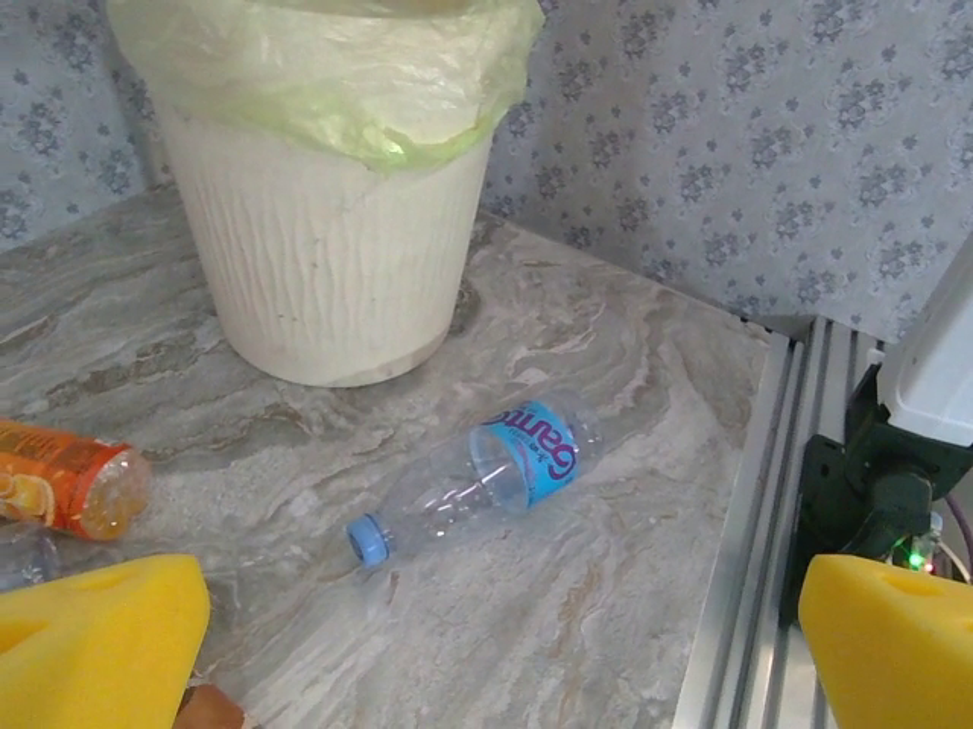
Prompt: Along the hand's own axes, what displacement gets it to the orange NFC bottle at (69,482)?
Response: Left 25.7 cm, down 14.3 cm, forward 21.5 cm.

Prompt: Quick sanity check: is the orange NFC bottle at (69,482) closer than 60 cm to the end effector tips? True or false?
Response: True.

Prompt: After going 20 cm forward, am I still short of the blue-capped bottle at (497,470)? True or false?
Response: True.

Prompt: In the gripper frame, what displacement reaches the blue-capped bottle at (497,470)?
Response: Left 0.2 cm, down 17.1 cm, forward 27.2 cm.

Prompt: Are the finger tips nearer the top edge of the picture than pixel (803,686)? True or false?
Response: True.

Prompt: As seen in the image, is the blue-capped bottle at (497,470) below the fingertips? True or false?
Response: False.

